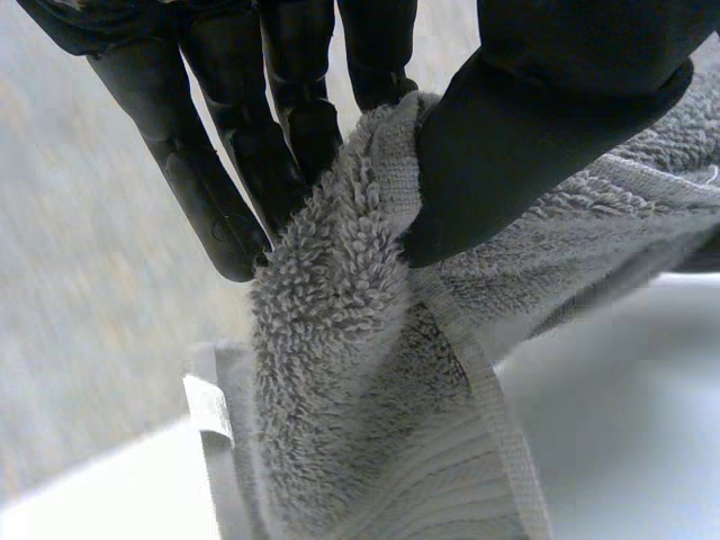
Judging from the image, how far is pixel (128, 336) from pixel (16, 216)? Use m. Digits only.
0.19

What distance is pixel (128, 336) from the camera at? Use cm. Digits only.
56

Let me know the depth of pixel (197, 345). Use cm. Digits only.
59

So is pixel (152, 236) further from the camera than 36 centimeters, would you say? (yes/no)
yes

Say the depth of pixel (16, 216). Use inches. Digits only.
20

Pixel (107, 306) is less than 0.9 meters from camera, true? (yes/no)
yes

